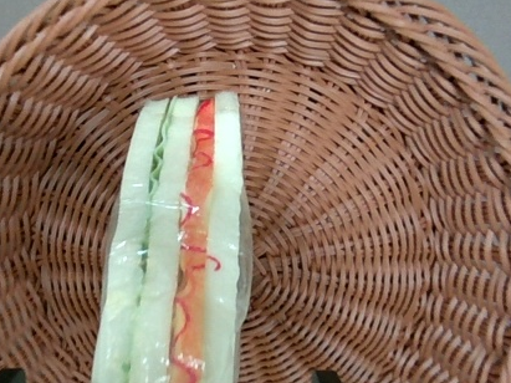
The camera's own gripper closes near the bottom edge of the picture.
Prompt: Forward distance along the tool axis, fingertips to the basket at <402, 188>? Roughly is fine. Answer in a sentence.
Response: In the gripper's forward direction, the gap from the tips to the basket at <402, 188> measures 9 cm.

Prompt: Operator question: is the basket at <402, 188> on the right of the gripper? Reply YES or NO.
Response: YES.

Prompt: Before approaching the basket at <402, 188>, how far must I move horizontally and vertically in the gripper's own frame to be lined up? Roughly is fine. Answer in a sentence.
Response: Move the gripper 11 cm to the right and 6 cm up.

